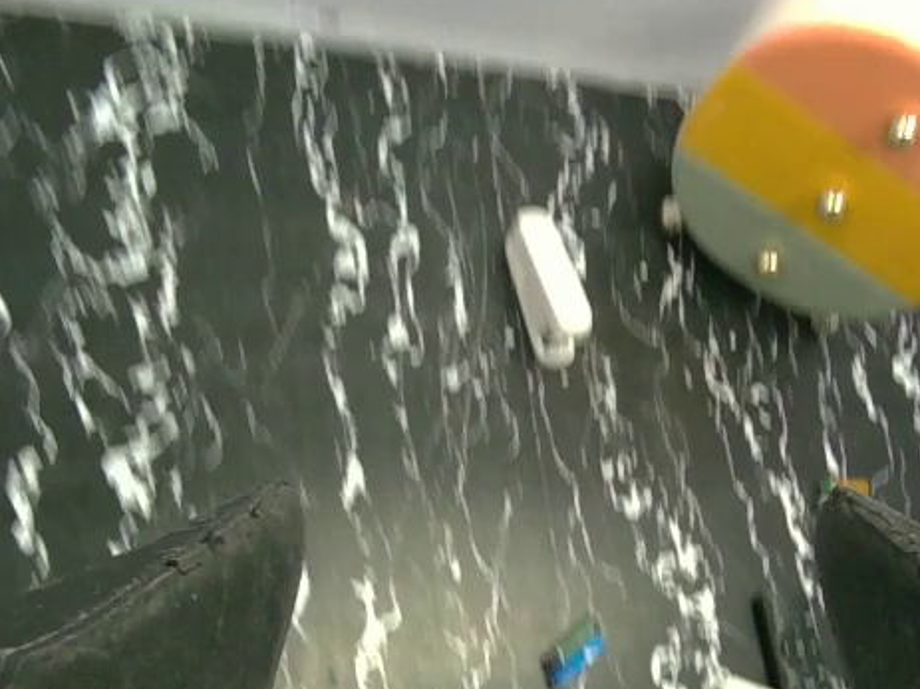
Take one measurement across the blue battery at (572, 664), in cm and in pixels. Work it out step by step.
Real size ≈ 4.0 cm
Opposite edges: (546, 678), (603, 649)
Apparent size = sqrt((603 - 546)^2 + (678 - 649)^2) = 64 px
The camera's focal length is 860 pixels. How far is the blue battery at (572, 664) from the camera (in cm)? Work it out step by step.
Distance = focal length * real size / apparent size = 860 * 4.0 / 64 = 53.8 cm
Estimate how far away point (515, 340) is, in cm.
62.1
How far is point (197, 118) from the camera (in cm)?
60.1
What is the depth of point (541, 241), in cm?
61.1
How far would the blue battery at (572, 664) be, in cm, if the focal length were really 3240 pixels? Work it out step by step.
Distance = focal length * real size / apparent size = 3240 * 4.0 / 64 = 202.5 cm
